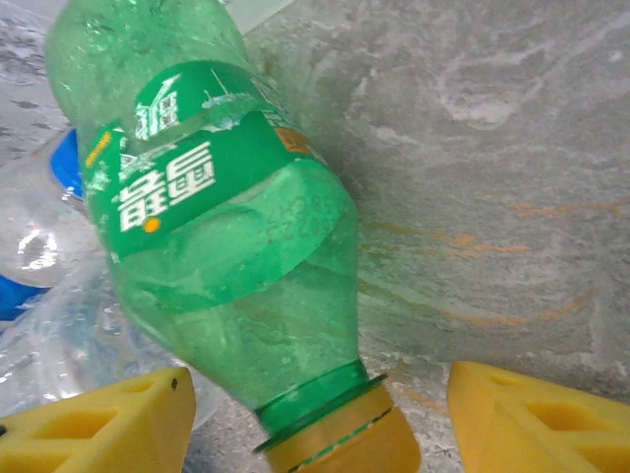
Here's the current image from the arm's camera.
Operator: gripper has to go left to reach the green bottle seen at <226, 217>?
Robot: Yes
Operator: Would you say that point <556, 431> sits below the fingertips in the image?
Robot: Yes
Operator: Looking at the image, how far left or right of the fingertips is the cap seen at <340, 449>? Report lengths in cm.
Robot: 0.3 right
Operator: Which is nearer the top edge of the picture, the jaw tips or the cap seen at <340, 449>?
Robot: The jaw tips
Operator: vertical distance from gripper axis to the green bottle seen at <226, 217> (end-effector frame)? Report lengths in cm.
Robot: 4.5 up
